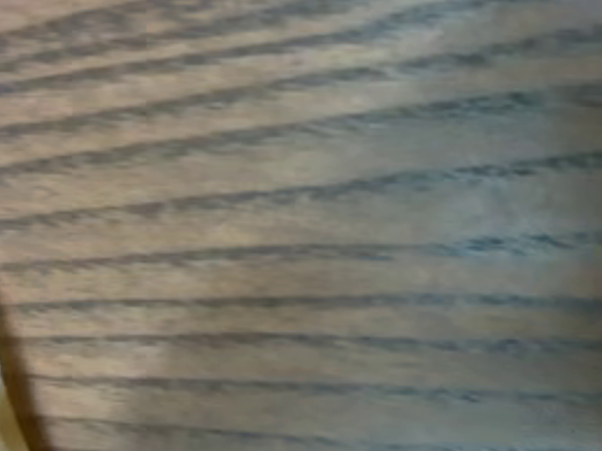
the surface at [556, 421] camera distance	0.104 m
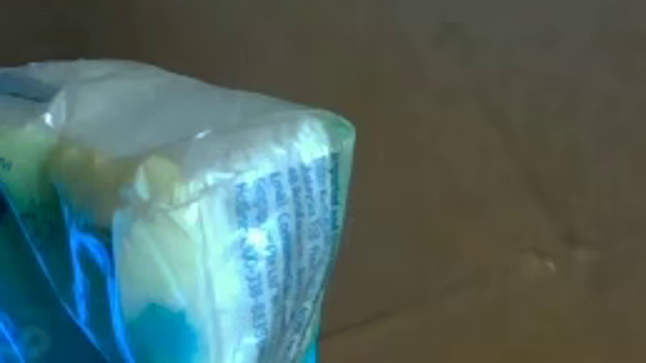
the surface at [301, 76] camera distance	0.200 m
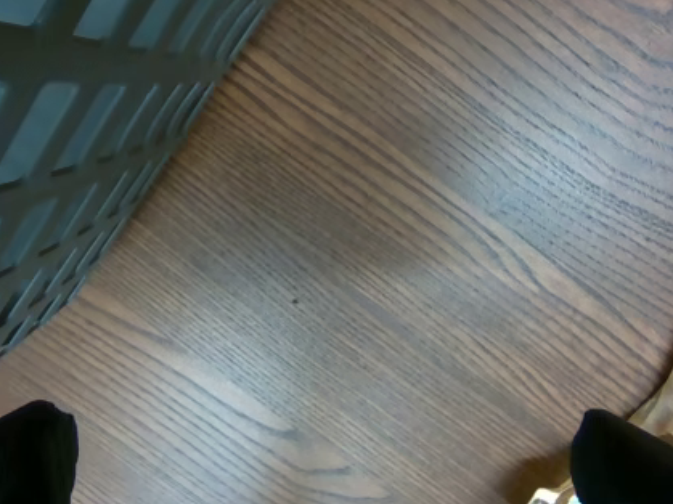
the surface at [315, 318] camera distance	0.286 m
